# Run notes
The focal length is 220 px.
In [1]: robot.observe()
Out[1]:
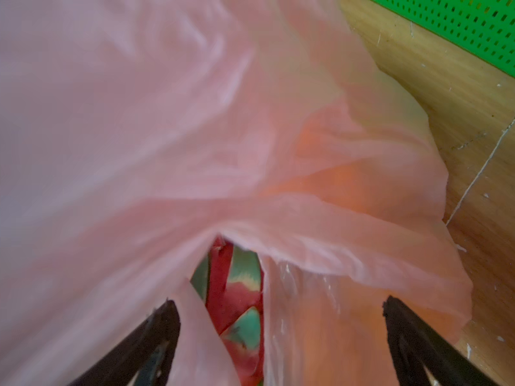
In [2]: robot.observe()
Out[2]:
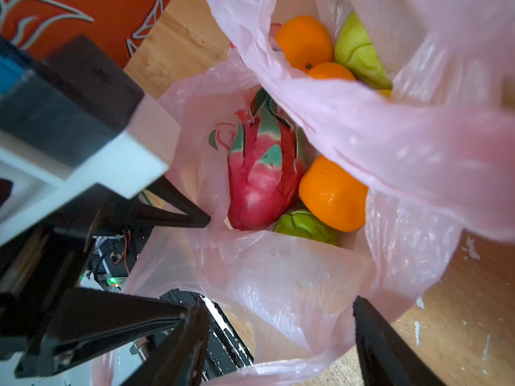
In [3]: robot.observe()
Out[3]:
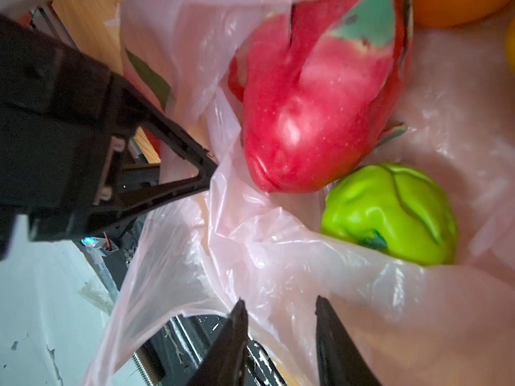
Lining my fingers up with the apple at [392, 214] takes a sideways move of 4.7 centimetres right.
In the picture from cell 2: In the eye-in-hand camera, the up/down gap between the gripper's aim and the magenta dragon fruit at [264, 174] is 0.8 centimetres up.
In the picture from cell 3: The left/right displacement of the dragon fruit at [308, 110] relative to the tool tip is 1.2 centimetres right.
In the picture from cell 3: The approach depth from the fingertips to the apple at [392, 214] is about 1.3 centimetres.
